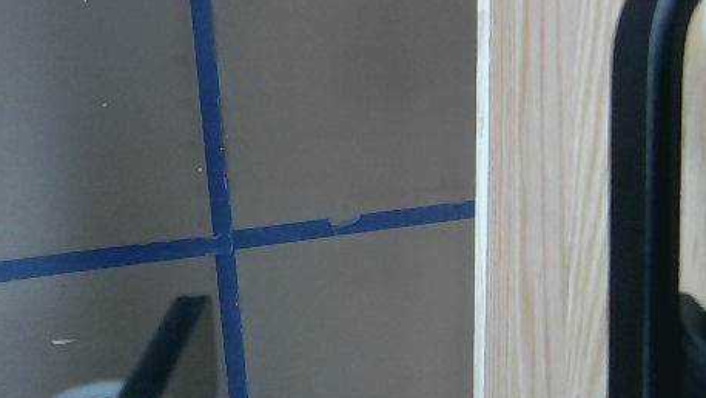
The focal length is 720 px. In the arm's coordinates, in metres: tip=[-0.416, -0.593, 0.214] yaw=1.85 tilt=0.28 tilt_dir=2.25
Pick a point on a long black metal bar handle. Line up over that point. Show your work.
Long black metal bar handle: at (649, 43)
Spot straight below the gripper: (301, 182)
Gap right in the picture ~ 0.031 m
Gap up in the picture ~ 0.059 m
Picture right, in the arm's axes = (cos(yaw), sin(yaw)) = (cos(1.85), sin(1.85)) = (-0.276, 0.961)
Picture up, in the arm's axes = (-sin(yaw), cos(yaw)) = (-0.961, -0.276)
Move = gap right * picture right + gap up * picture up = 0.031 * (-0.276, 0.961) + 0.059 * (-0.961, -0.276) = (-0.065, 0.014) m
New position = tip + move = (-0.416, -0.593) + (-0.065, 0.014) = (-0.481, -0.579) m
Length of the move = sqrt((-0.065)**2 + 0.014**2) = 0.066 m
Lined up before the move (within 0.02 m)? 0.066 >= 0.02, so no
